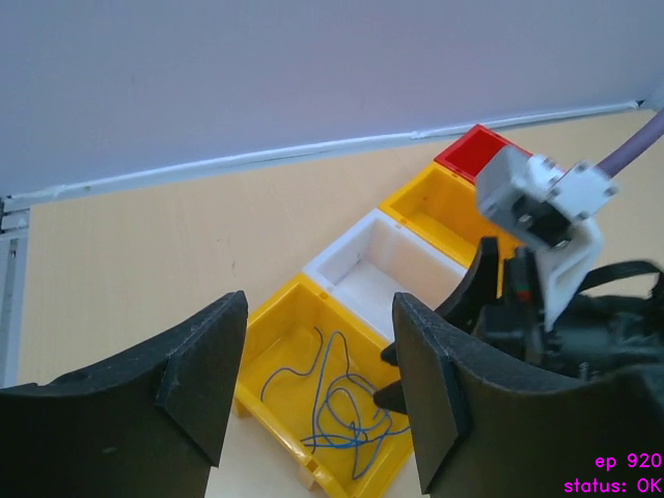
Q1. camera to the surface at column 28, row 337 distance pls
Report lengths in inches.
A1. 15.5 in

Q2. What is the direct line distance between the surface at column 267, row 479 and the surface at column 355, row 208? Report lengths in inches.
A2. 13.4 in

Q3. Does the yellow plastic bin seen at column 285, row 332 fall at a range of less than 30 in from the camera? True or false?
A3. True

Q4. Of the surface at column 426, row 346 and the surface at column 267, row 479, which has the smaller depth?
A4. The surface at column 426, row 346

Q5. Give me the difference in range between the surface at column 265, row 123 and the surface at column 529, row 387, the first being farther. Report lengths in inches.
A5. 19.9 in

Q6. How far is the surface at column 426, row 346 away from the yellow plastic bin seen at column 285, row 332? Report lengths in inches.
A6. 13.3 in

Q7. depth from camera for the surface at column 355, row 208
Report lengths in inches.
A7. 21.7 in

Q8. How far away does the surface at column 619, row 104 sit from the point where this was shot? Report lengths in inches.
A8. 32.4 in

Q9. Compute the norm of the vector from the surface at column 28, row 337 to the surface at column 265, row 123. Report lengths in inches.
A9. 14.8 in

